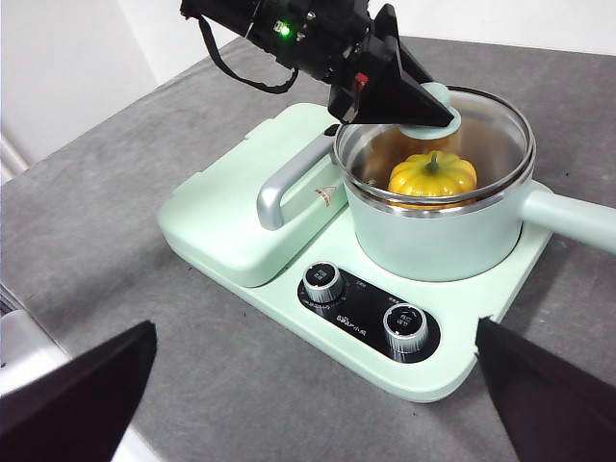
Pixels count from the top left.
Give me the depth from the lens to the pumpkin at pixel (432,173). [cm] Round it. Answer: 39
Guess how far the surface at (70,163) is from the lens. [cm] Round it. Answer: 78
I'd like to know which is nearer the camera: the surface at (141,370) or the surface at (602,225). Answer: surface at (141,370)
